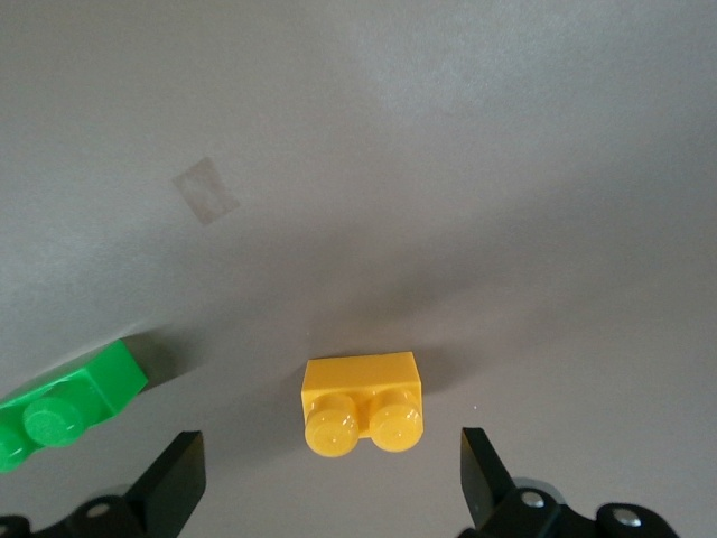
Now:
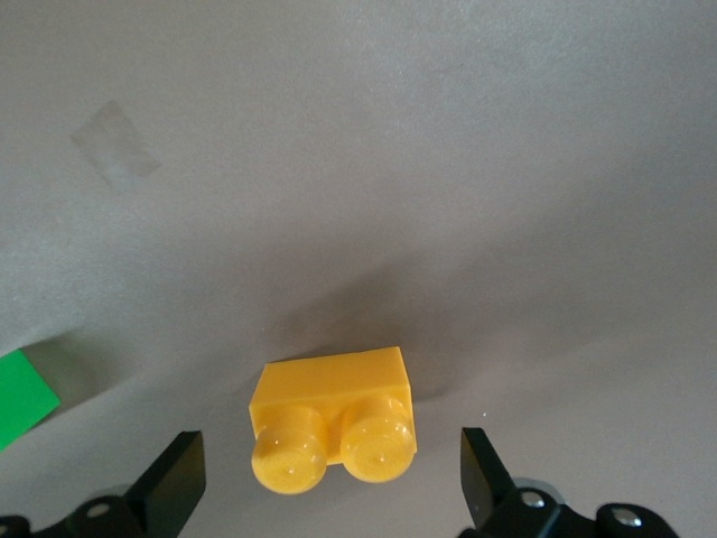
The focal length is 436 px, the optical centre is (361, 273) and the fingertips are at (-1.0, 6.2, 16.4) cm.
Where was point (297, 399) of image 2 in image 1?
[335, 388]
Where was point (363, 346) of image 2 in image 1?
[384, 348]
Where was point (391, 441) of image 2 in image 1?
[407, 422]
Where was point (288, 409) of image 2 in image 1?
[329, 395]
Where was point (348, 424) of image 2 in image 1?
[375, 408]
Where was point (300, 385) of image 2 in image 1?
[337, 377]
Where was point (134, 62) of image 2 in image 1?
[223, 129]
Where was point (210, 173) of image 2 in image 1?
[274, 207]
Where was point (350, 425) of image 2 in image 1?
[376, 410]
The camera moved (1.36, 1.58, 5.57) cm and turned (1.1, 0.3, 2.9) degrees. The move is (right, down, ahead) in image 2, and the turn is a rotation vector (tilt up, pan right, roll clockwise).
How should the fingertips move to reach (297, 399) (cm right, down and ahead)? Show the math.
Same point in image 1: (335, 388)
Lens distortion: small
Corrected for the turn = (335, 388) rotated by (-1.1, -0.3, -2.9) degrees = (339, 398)
Parallax in x = 339 - 297 = 42 px
Pixels from centre = 339 - 361 = -22 px
Depth = (focal length * move right - pixels from centre * move ahead) / parallax = (436 * 1.36 - (-22) * 5.57) / 42 = (592.96 - (-122.54)) / 42 = 715.5 / 42 = 17.0 cm
Right of the camera = (x - centre x) * depth / focal length = (297 - 361) * 17.0 / 436 = -2.5 cm
Down from the camera = (y - centre y) * depth / focal length = (399 - 273) * 17.0 / 436 = 4.9 cm
From the fingertips = (right, down, depth) - fingertips = (-2.5, 4.9, 17.0) - (-1.0, 6.2, 16.4) = (-1.5, -1.3, 0.6) cm
If I closed now, would that point be between the fingertips? maybe
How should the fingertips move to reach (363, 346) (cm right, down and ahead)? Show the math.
Same point in image 1: (384, 348)
Lens distortion: small
Corrected for the turn = (384, 348) rotated by (-1.1, -0.3, -2.9) degrees = (386, 355)
Parallax in x = 386 - 363 = 23 px
Pixels from centre = 386 - 361 = 25 px
Depth = (focal length * move right - pixels from centre * move ahead) / parallax = (436 * 1.36 - 25 * 5.57) / 23 = (592.96 - 139.25) / 23 = 453.71 / 23 = 19.7 cm
Right of the camera = (x - centre x) * depth / focal length = (363 - 361) * 19.7 / 436 = 0.1 cm
Down from the camera = (y - centre y) * depth / focal length = (346 - 273) * 19.7 / 436 = 3.3 cm
From the fingertips = (right, down, depth) - fingertips = (0.1, 3.3, 19.7) - (-1.0, 6.2, 16.4) = (1.1, -2.9, 3.3) cm
If I closed now, would that point be between the fingertips? no
